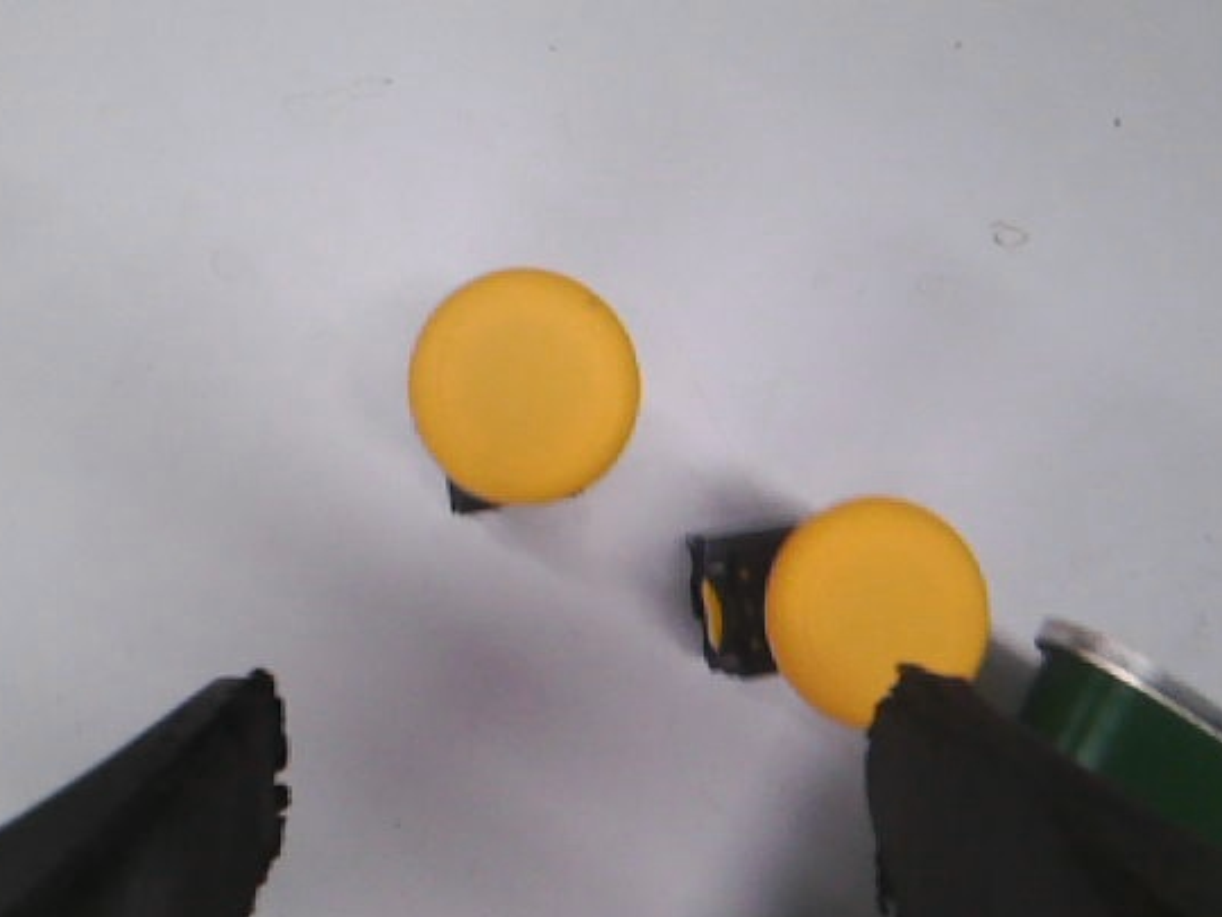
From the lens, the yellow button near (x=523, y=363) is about 18.3 cm away.
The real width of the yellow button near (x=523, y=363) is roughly 3.8 cm.
